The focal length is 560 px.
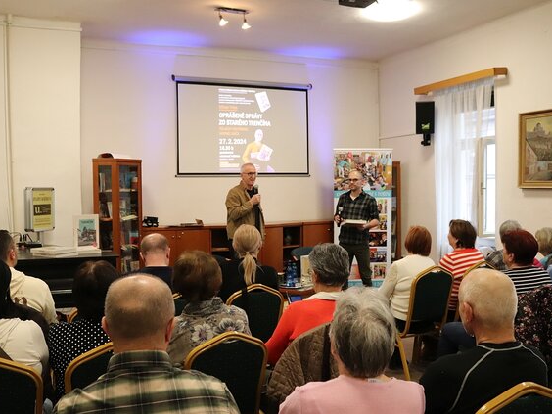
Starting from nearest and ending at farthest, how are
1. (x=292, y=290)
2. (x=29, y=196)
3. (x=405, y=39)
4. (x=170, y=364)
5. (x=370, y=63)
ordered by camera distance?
(x=170, y=364) → (x=292, y=290) → (x=29, y=196) → (x=405, y=39) → (x=370, y=63)

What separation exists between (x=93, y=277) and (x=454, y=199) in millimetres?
6265

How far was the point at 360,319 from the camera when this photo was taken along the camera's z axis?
1703 millimetres

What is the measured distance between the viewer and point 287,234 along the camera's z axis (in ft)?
27.9

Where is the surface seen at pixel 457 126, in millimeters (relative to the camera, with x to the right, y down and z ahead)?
(2517, -1113, 7705)

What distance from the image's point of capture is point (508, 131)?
690cm

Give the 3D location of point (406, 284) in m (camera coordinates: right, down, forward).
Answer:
(0.98, 0.58, 4.18)

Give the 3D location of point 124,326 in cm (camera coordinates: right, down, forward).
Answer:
(-41, 32, 150)

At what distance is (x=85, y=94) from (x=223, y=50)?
213cm

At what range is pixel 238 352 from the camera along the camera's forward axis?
2377mm

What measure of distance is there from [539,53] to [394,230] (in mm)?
3450

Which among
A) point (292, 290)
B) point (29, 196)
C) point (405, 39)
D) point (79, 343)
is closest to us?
point (79, 343)

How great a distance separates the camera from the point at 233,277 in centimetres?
370

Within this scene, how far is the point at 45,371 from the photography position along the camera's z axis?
98.2 inches

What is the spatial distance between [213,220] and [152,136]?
1.52m

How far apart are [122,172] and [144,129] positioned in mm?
1026

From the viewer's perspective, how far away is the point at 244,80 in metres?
8.46

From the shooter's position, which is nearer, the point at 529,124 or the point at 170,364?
the point at 170,364

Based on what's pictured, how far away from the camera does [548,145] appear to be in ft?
20.8

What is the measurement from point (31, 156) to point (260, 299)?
14.7 ft

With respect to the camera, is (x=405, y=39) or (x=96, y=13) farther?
(x=405, y=39)

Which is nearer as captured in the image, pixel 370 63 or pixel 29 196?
pixel 29 196

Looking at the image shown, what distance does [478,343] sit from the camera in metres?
2.08
